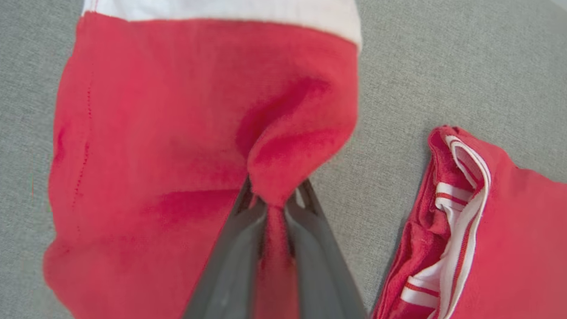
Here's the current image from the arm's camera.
**Question:** How far off is the point at (396, 155) from whoever took this picture? No need to be exact.
**Answer:** approximately 0.22 m

**Question:** Please identify which of the point at (523, 168) and the point at (437, 191) is nearest the camera.
**Answer:** the point at (437, 191)

**Question:** I want to know how far the point at (83, 95) is from the camera. No need to be exact.
**Answer:** approximately 0.17 m

